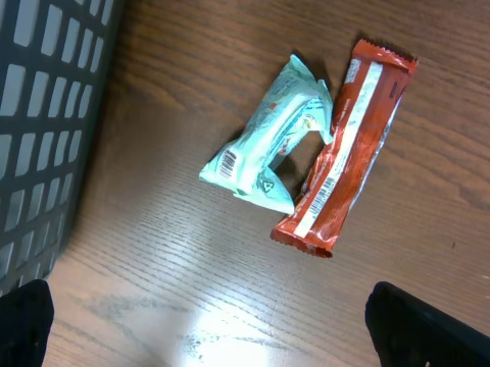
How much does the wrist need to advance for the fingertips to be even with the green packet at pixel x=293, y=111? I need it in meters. I'd say 0.167m.
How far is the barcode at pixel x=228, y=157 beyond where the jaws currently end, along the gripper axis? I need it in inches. 6.8in ahead.
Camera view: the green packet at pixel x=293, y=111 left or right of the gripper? Going by the photo, right.
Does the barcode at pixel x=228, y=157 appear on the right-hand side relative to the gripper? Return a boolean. True
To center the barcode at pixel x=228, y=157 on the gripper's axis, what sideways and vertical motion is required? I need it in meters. Shift 0.017m to the right and 0.024m down.
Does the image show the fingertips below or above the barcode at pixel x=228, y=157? The fingertips appear below the barcode at pixel x=228, y=157 in the image.
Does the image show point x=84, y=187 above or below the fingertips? Point x=84, y=187 appears above the fingertips in the image.
